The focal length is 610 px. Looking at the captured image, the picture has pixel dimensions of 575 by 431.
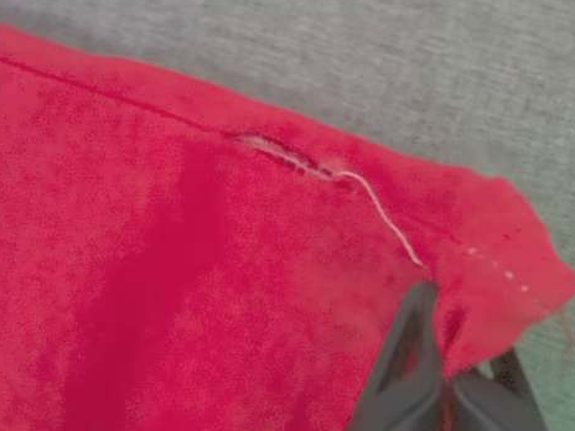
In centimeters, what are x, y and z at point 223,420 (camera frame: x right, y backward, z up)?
(-1.1, -11.8, -3.7)

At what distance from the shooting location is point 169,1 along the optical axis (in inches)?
5.67

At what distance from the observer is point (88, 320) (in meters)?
0.129

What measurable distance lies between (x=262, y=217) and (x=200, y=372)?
0.031 metres

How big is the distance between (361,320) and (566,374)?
42 millimetres

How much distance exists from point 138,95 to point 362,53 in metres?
0.047

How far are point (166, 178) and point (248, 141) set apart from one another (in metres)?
0.018

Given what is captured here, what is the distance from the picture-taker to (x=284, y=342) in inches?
4.57

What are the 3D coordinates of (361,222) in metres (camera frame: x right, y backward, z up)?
(0.014, -0.117, -0.001)

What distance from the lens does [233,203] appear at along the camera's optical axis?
0.410ft

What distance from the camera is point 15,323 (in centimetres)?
13.2

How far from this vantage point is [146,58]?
142 millimetres

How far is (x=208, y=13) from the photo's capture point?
0.142 m

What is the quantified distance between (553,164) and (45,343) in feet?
0.346

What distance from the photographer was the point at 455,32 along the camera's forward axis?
5.08 inches

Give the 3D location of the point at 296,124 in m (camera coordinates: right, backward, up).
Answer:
(0.002, -0.124, 0.018)

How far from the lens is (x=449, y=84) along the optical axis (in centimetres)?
12.7
